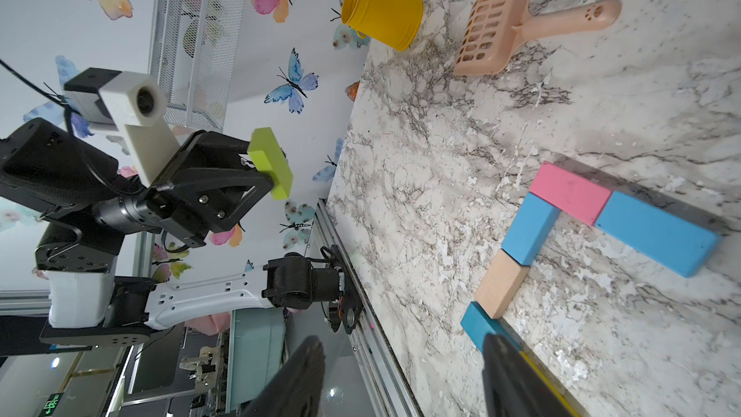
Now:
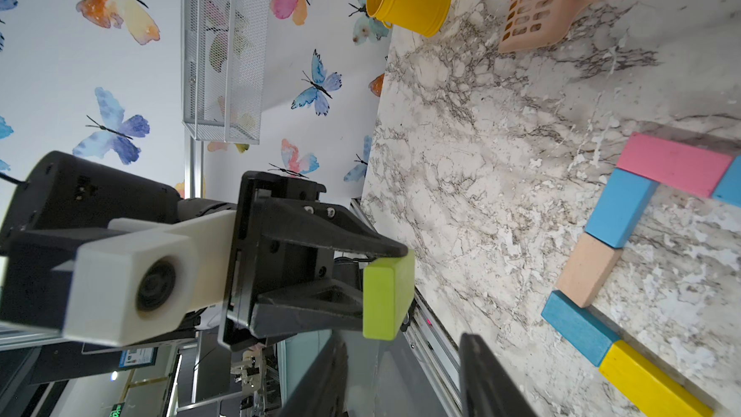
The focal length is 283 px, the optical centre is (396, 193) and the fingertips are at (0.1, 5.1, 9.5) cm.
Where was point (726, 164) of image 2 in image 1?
[606, 198]
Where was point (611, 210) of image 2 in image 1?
[521, 230]
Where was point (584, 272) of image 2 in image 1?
[497, 286]
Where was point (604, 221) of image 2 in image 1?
[515, 240]
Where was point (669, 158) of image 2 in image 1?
[567, 187]
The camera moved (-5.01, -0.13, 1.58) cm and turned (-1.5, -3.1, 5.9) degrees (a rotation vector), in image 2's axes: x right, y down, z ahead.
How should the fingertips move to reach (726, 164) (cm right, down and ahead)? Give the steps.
In image 1: (606, 198)
Lens distortion: small
Corrected for the turn = (606, 198) rotated by (1.5, 3.1, -5.9) degrees = (630, 167)
Shift in x = 630 - 726 = -96 px
Pixels from centre = 630 - 396 = 234 px
Depth = (focal length * move right - pixels from centre * move ahead) / shift = (283 * (-5.01) - 234 * 1.58) / (-96) = (-1417.83 - 369.72) / (-96) = -1787.55 / (-96) = 18.6 cm
Right of the camera ~ 21.8 cm
Down from the camera ~ -1.7 cm
From the fingertips = (right, down, depth) - fingertips = (21.8, -1.7, 18.6) - (0.1, 5.1, 9.5) = (21.7, -6.8, 9.1) cm
Is that point where the fingertips would close? no
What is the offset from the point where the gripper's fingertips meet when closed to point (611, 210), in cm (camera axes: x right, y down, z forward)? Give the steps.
In image 1: (521, 230)
Lens distortion: small
Corrected for the turn = (521, 230) rotated by (1.5, 3.1, -5.9) degrees = (542, 209)
Shift in x = 542 - 611 = -69 px
Pixels from centre = 542 - 396 = 146 px
Depth = (focal length * move right - pixels from centre * move ahead) / shift = (283 * (-5.01) - 146 * 1.58) / (-69) = (-1417.83 - 230.68) / (-69) = -1648.51 / (-69) = 23.9 cm
Right of the camera = (x - centre x) * depth / focal length = (611 - 396) * 23.9 / 283 = 18.2 cm
Down from the camera = (y - centre y) * depth / focal length = (210 - 193) * 23.9 / 283 = 1.4 cm
From the fingertips = (right, down, depth) - fingertips = (18.2, 1.4, 23.9) - (0.1, 5.1, 9.5) = (18.1, -3.7, 14.4) cm
Is that point where the fingertips would close? no
